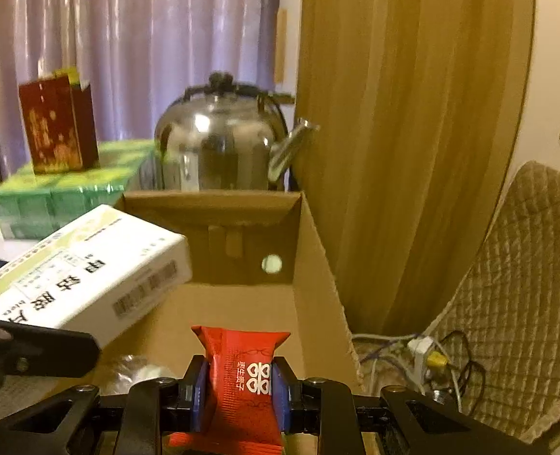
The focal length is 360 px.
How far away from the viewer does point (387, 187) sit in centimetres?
74.7

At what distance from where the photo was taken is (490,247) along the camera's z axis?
2.249 feet

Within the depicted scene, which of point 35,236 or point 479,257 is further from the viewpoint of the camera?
point 479,257

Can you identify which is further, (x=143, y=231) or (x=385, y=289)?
(x=385, y=289)

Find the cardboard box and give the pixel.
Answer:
(317,273)

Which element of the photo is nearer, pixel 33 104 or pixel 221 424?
pixel 221 424

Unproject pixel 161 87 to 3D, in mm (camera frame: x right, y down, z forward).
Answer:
(-484, -615, 1415)

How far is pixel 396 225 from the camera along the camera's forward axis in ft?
2.600

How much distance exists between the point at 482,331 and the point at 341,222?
390 mm

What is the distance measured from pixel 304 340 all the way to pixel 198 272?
165mm

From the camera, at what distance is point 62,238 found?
167mm

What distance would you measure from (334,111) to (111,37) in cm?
114.8

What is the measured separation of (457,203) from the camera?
77.2cm

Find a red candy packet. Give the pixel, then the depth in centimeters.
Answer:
(244, 389), 12.3 centimeters

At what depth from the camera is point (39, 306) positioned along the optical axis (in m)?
0.124

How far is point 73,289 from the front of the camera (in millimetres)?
134

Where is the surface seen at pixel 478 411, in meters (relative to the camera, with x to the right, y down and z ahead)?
(0.423, 0.354, 0.593)

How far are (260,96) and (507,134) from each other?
22.31 inches

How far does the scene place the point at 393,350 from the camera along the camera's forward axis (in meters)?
0.808
